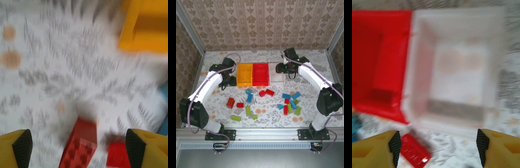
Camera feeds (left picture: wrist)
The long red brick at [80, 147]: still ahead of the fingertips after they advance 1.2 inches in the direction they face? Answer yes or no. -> yes
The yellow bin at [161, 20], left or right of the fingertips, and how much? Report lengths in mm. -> right: 111 millimetres
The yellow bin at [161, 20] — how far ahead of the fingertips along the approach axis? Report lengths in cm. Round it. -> ~15 centimetres
